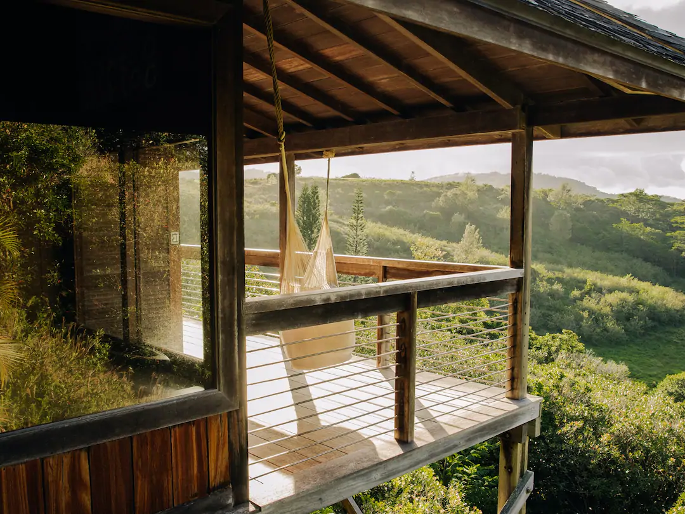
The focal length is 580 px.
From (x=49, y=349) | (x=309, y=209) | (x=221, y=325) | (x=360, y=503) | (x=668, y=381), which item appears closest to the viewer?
(x=49, y=349)

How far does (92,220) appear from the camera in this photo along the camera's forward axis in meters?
1.70

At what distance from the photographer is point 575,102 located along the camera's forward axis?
341cm

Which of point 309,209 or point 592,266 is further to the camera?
point 592,266

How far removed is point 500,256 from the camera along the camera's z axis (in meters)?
31.5

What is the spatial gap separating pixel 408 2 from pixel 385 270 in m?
2.75

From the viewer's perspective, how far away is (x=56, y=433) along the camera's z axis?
5.31 ft

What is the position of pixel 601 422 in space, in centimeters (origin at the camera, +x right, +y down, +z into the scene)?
(528, 338, 1221)

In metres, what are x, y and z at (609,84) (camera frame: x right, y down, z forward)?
(1.39, -0.90, 3.13)

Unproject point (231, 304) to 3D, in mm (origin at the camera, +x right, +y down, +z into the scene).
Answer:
(-386, 167, 2005)

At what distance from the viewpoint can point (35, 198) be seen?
156 centimetres

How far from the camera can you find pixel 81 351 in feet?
5.51

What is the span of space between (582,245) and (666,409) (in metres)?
21.7

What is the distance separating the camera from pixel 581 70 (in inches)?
97.4

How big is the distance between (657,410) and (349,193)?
2455 centimetres

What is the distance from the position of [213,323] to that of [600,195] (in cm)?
4031

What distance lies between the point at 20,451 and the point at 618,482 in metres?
11.6

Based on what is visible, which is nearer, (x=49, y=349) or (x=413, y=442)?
(x=49, y=349)

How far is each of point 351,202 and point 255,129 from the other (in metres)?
31.2

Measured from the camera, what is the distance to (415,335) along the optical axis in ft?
9.50

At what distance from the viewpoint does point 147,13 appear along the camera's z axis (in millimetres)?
1729

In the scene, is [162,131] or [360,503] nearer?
[162,131]

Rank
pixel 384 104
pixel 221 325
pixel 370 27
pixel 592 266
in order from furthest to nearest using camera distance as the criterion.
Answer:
pixel 592 266, pixel 384 104, pixel 370 27, pixel 221 325
